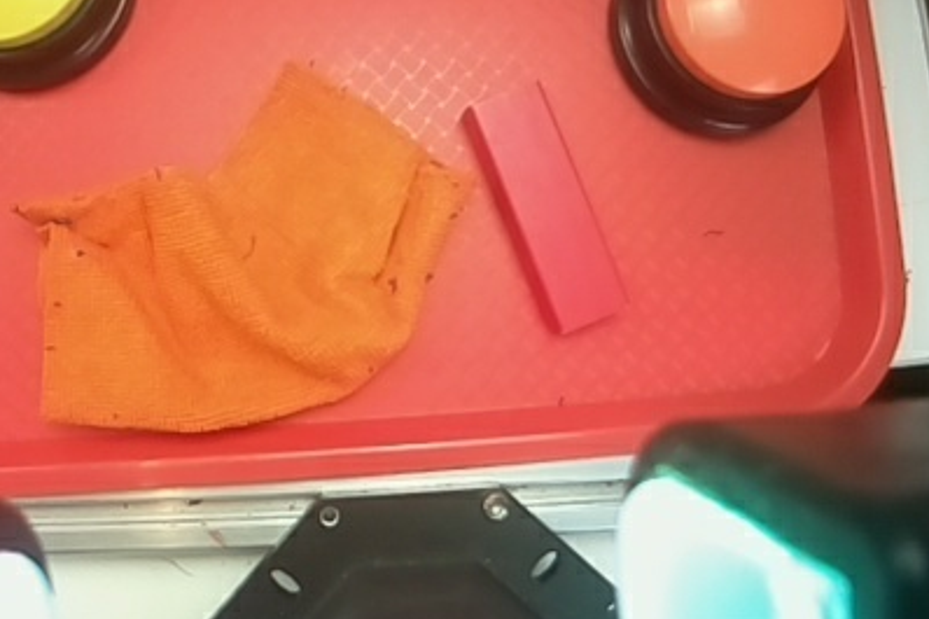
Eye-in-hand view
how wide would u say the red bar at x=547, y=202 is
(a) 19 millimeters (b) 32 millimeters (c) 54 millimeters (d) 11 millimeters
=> b
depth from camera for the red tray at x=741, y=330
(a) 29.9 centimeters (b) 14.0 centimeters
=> a
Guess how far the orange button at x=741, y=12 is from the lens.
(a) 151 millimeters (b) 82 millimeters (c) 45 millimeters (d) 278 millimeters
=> d
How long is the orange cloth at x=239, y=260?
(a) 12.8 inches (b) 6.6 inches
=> b
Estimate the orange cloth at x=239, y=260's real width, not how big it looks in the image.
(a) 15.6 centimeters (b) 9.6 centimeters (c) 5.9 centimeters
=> b
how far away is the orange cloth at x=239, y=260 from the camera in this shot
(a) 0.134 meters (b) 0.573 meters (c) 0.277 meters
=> c
